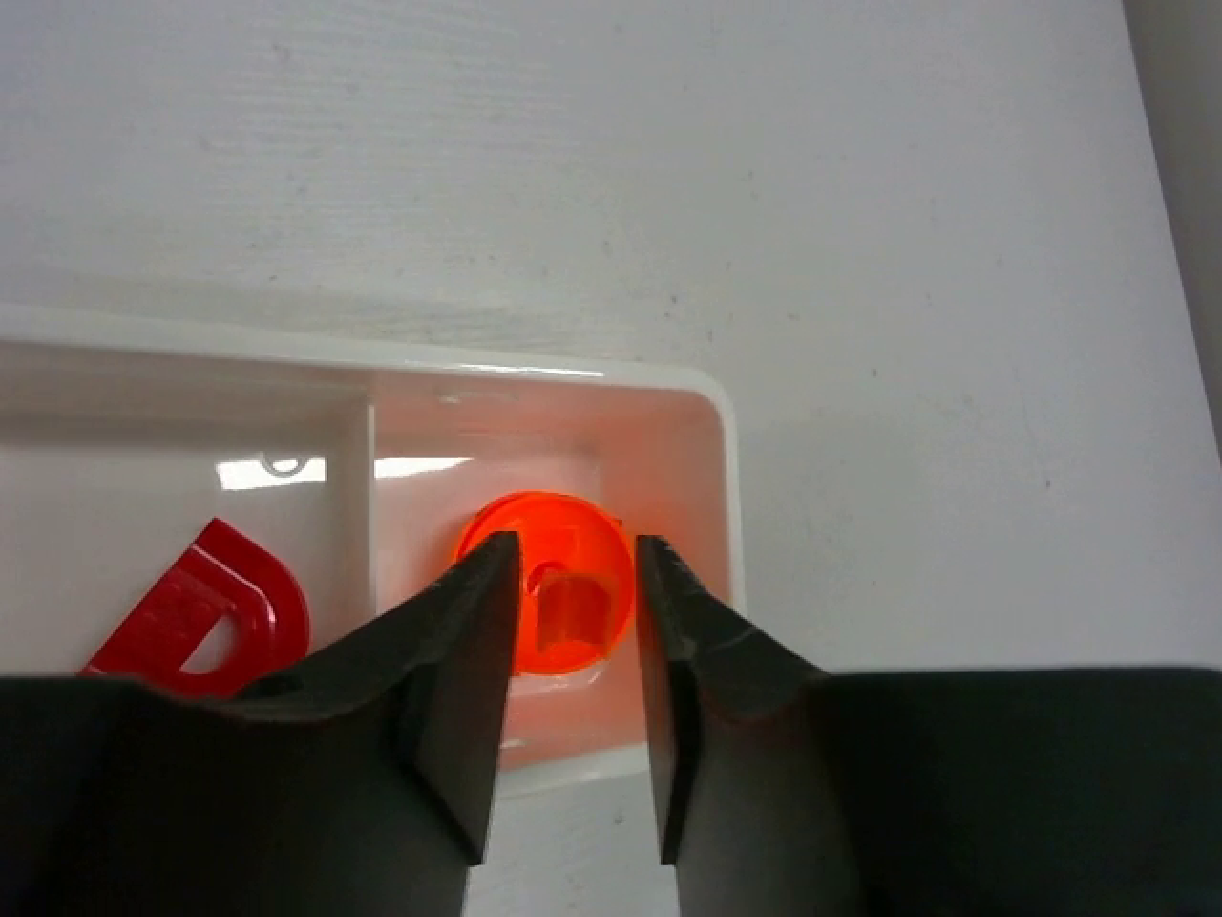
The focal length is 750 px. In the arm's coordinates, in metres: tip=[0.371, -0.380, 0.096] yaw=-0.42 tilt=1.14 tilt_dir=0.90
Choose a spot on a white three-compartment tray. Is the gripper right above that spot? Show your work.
White three-compartment tray: pixel (350, 453)
Spot straight below the gripper: (462, 570)
Gap right in the image ≈ -0.038 m
Gap up in the image ≈ 0.028 m
Image right, in the arm's axes = (cos(yaw), sin(yaw)) = (cos(-0.42), sin(-0.42)) = (0.913, -0.408)
Image up, in the arm's axes = (-sin(yaw), cos(yaw)) = (0.408, 0.913)
Move = gap right * image right + gap up * image up = -0.038 * (0.913, -0.408) + 0.028 * (0.408, 0.913) = (-0.023, 0.041) m
New position = tip + move = (0.371, -0.380) + (-0.023, 0.041) = (0.348, -0.339) m
Length of the move = sqrt((-0.023)^2 + 0.041^2) = 0.047 m
Lined up (within 0.02 m)? 0.047 >= 0.02, so no
